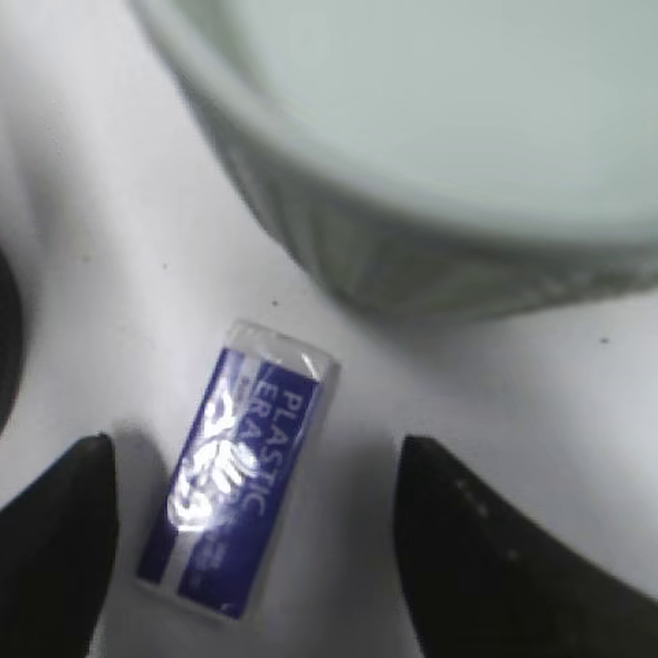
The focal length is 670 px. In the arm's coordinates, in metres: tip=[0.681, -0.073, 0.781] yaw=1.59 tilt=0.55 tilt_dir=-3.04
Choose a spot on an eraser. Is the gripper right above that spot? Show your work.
Eraser: pixel (239, 491)
Where the gripper would land: (252, 479)
Gap right in the image: about -0.002 m
Gap up in the image: about -0.002 m
Image right, in the arm's axes = (cos(yaw), sin(yaw)) = (cos(1.59), sin(1.59)) = (-0.019, 1.000)
Image up, in the arm's axes = (-sin(yaw), cos(yaw)) = (-1.000, -0.019)
Move = gap right * image right + gap up * image up = -0.002 * (-0.019, 1.000) + (-0.002) * (-1.000, -0.019) = (0.002, -0.002) m
Goal = tip + move = (0.681, -0.073) + (0.002, -0.002) = (0.683, -0.075) m
Length of the move = sqrt(0.002^2 + (-0.002)^2) = 0.003 m
Lined up (within 0.02 m)? 0.003 < 0.02, so yes
